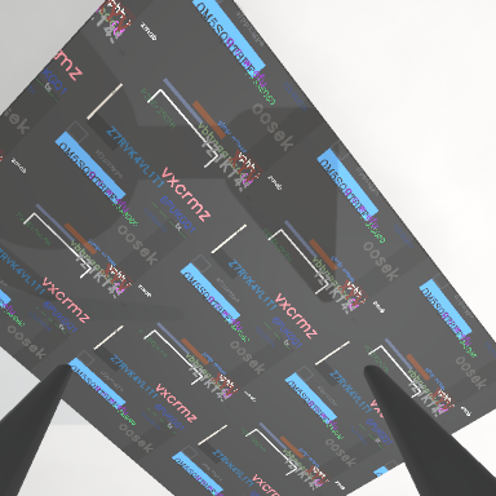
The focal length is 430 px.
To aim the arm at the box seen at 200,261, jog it 0.2in left and 1.0in up.
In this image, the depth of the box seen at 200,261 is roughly 6.3in.
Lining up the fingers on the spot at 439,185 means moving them 4.9in right and 1.3in up.
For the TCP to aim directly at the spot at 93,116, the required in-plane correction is 1.7in left and 3.0in up.
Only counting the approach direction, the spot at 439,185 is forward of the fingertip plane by 4.9in.
